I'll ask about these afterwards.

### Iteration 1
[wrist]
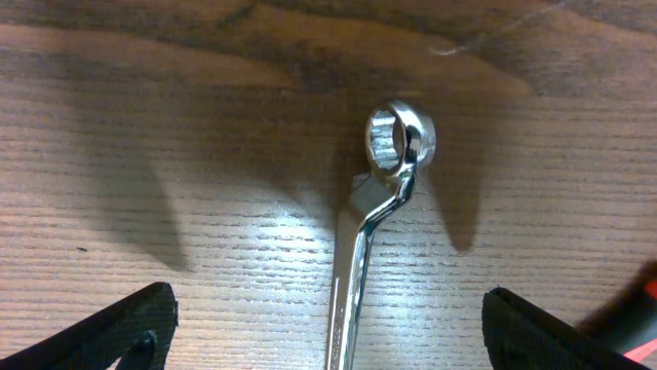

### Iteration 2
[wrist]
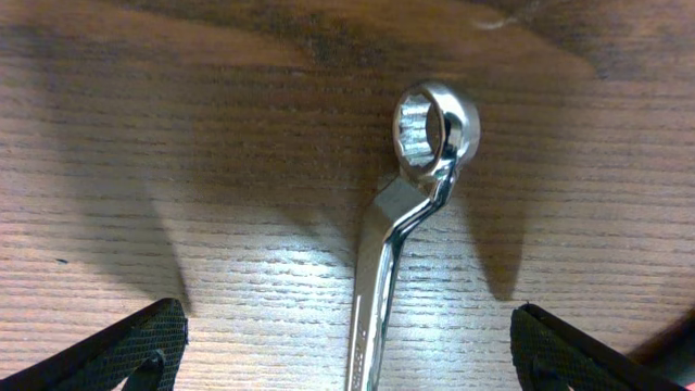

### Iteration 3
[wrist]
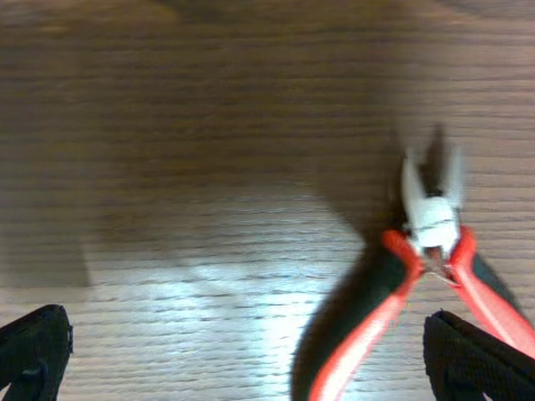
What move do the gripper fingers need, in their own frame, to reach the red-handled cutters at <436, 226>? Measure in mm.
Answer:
54 to the right, 20 up, 19 forward
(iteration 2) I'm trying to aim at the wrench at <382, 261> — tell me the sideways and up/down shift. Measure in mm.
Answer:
9 to the right, 17 up
